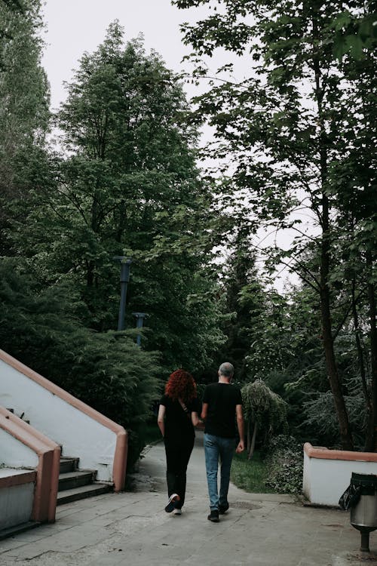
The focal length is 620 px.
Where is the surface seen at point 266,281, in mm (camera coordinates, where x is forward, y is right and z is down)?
(11719, 1475, -36)

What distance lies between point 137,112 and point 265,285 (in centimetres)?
1505

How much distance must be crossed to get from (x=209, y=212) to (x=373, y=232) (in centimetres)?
416

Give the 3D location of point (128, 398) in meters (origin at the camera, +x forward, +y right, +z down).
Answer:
(10.97, -1.06, 2.03)

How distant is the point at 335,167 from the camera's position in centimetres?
898

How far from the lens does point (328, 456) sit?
9742 millimetres

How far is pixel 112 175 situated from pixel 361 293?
14715 mm

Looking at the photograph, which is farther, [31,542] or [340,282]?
[340,282]

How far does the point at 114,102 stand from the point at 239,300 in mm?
14050

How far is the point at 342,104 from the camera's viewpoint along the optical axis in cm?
1016

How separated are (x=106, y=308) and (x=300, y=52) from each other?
52.4 ft

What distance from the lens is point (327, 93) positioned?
1037 cm

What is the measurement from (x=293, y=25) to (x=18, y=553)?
692cm

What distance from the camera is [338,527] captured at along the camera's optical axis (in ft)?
25.9

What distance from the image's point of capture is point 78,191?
23.6 m

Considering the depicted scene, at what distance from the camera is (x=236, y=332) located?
4334 centimetres

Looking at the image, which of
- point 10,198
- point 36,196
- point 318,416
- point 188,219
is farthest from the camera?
point 10,198

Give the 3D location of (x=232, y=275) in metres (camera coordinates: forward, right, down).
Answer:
(11.91, 0.85, -0.14)

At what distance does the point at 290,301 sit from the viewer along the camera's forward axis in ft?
43.2

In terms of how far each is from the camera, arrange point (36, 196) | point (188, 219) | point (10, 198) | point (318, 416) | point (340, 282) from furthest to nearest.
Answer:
point (10, 198) > point (36, 196) > point (318, 416) > point (188, 219) > point (340, 282)

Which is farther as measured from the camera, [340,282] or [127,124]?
[127,124]

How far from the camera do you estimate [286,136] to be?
9.98 m

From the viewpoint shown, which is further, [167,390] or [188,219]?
[188,219]
